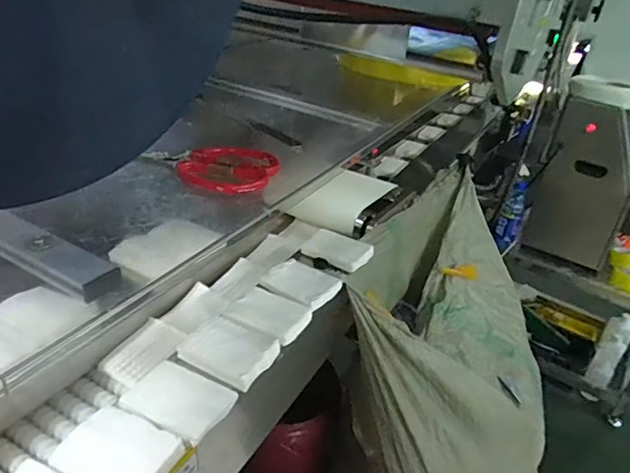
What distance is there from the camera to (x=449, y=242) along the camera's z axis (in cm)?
124.1

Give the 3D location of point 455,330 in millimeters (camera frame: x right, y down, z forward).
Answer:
(314, 211, 1124)

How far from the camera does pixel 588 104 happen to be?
1.434 meters

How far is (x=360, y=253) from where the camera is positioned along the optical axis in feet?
2.607

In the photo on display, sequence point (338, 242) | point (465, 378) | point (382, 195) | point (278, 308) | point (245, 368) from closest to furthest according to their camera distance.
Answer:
point (245, 368)
point (278, 308)
point (338, 242)
point (465, 378)
point (382, 195)

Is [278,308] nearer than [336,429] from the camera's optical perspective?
Yes

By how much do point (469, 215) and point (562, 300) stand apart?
1.038m

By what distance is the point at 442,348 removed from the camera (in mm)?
1115

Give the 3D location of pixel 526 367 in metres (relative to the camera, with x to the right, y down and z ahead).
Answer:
(0.494, 0.306, 1.172)

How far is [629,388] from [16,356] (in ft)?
5.974

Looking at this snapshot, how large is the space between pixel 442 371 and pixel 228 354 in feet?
1.517

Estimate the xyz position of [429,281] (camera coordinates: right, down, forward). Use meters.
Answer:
(0.274, 0.108, 1.199)

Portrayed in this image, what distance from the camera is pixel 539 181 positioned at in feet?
5.150

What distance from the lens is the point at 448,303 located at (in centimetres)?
117.8

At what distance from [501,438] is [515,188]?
846 mm

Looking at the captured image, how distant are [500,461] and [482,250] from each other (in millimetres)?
485

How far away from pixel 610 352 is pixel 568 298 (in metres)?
0.272

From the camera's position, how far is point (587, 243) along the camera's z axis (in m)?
1.544

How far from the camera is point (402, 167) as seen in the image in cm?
131.0

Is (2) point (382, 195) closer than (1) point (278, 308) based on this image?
No

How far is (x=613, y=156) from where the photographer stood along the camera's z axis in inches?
56.61

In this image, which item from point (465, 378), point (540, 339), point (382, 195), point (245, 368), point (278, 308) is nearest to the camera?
point (245, 368)

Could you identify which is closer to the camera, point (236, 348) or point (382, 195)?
point (236, 348)
